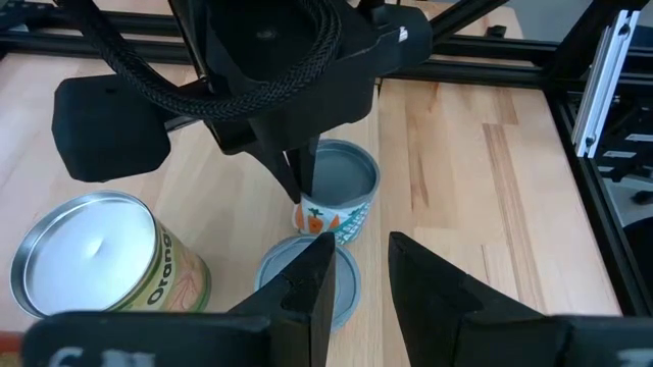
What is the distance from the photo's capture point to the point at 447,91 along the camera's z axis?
0.43 m

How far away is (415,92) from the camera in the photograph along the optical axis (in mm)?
426

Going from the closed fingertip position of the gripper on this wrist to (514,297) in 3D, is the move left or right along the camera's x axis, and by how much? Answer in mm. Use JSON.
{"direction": "right", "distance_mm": 161}

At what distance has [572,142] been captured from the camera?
391mm

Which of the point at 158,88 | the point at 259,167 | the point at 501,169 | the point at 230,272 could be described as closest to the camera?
the point at 158,88

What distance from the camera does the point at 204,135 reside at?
32.4cm

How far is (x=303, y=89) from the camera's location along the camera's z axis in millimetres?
105

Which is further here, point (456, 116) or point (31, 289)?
point (456, 116)

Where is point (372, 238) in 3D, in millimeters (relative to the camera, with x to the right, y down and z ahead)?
(36, 43, 278)

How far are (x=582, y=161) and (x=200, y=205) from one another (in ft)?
1.37

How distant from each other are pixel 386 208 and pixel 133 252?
0.23 m

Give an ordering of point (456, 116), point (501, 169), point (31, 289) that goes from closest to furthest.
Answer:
point (31, 289)
point (501, 169)
point (456, 116)

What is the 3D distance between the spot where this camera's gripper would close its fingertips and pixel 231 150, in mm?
89

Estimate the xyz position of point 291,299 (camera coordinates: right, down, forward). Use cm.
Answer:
(-0.7, 2.1, 6.3)

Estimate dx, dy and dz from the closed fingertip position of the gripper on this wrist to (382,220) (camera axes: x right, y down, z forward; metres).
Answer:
(0.043, 0.015, 0.225)

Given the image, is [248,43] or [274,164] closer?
[248,43]

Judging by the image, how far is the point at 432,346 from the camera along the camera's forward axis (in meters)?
0.07

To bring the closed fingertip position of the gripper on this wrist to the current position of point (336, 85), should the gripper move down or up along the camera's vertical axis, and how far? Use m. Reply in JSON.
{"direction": "up", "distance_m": 0.054}

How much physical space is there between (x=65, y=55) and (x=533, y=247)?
609mm

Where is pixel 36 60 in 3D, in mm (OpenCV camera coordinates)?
(-385, -166, 430)

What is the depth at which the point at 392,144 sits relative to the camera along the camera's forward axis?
38.3cm

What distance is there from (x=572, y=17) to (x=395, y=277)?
505mm

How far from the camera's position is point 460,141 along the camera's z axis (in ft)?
1.28

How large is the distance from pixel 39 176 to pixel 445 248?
427 mm

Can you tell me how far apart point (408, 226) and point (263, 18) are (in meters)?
0.26

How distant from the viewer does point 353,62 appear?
11.2 centimetres

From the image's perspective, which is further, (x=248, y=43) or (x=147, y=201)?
(x=147, y=201)
